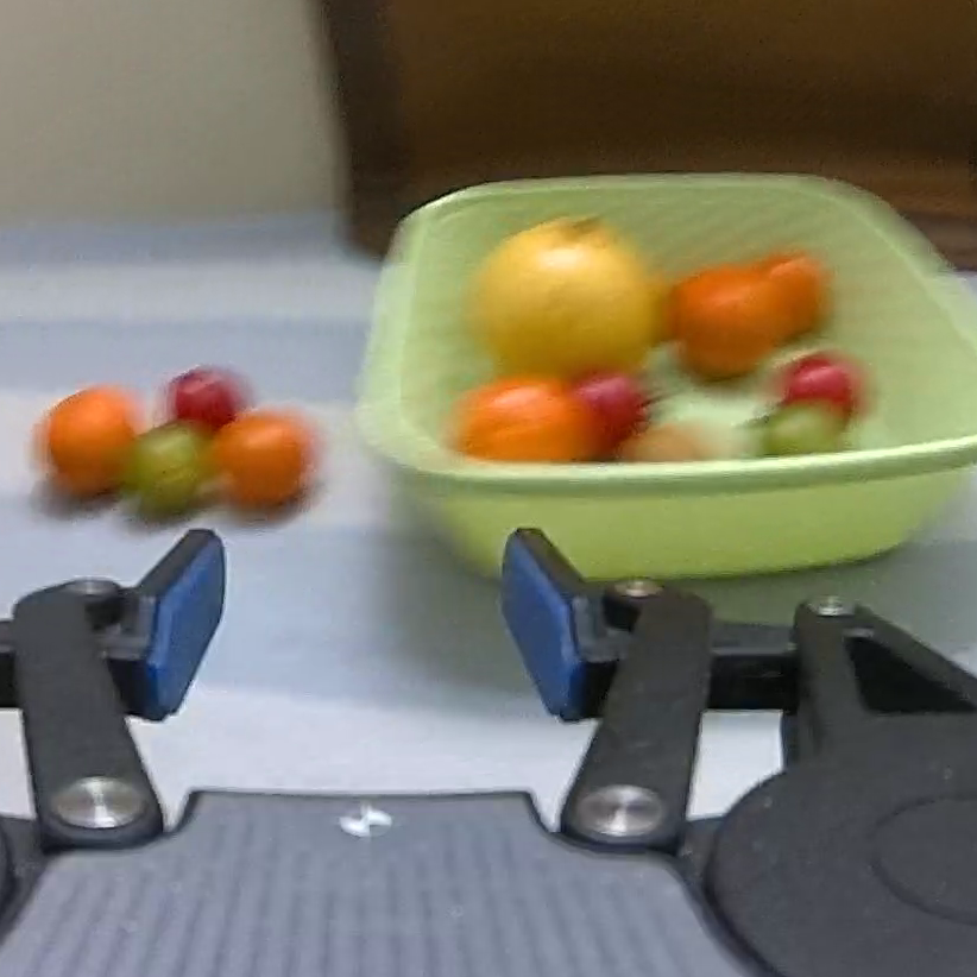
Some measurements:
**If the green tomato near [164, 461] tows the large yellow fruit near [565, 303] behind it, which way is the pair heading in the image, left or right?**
left

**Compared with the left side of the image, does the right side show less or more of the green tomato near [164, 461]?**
less

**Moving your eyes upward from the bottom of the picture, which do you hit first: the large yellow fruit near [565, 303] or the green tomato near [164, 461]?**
the green tomato

